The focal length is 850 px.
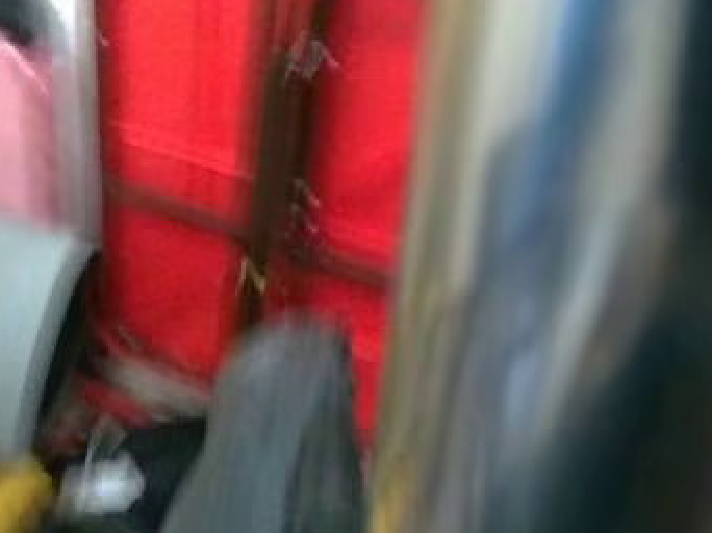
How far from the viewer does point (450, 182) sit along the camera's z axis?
0.187ft

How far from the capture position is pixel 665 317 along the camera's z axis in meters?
0.07

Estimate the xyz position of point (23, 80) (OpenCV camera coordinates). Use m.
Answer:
(-0.359, -0.202, 0.887)

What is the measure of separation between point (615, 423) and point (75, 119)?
953mm

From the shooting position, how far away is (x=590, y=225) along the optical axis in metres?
0.06

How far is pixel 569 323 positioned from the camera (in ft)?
0.21

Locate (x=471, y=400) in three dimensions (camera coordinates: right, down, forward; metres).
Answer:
(0.009, 0.010, 0.066)

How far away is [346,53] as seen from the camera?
0.75 meters

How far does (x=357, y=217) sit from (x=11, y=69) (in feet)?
1.35

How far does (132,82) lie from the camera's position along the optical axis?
84.5 centimetres

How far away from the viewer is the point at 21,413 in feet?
2.79

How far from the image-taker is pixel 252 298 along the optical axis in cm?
82.9

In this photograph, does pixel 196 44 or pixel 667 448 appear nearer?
pixel 667 448

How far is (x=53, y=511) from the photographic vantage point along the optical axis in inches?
38.45

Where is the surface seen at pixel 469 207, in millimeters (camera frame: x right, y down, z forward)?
(8, -4, 58)

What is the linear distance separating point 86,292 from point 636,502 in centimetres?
93.6

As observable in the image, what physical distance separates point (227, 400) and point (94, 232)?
88.4cm

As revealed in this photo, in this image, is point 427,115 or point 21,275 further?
point 21,275

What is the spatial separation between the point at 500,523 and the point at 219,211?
818 mm

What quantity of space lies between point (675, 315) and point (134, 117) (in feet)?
2.78

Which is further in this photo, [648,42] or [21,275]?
[21,275]
